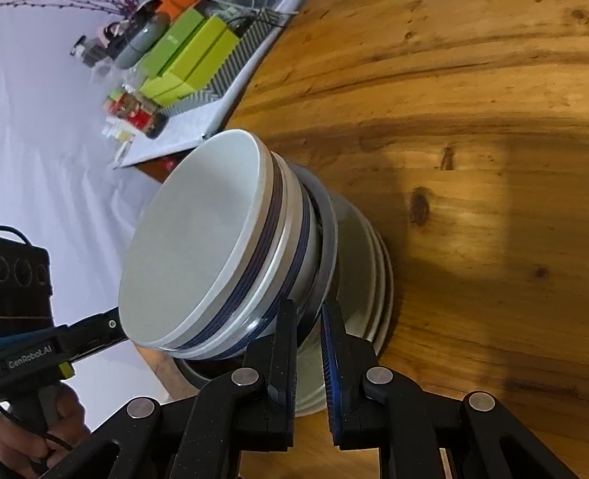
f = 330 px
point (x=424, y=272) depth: 0.179 metres.
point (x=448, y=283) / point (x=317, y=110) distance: 0.224 metres.
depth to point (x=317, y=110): 0.318 metres.
